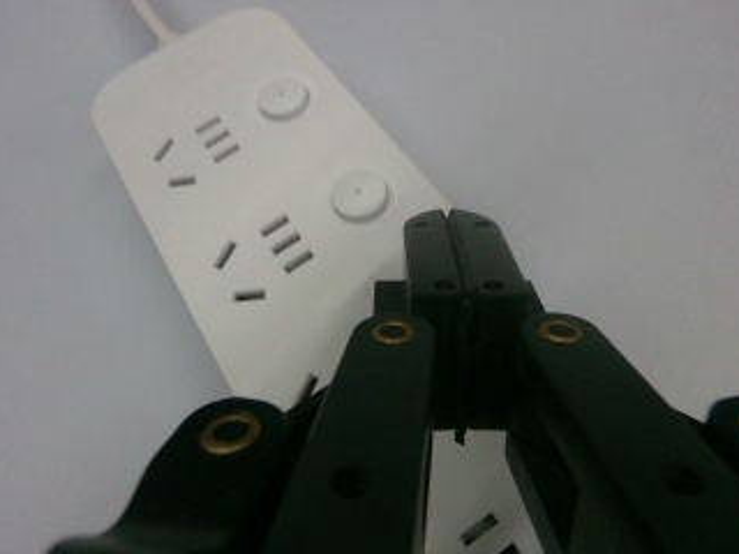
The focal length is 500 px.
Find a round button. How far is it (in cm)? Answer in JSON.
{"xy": [361, 195], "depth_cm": 12.5}
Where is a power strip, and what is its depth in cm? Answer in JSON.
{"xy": [275, 188], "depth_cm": 13.1}
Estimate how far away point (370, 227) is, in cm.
12.3
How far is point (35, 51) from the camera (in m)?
0.213
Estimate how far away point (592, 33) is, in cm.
18.2
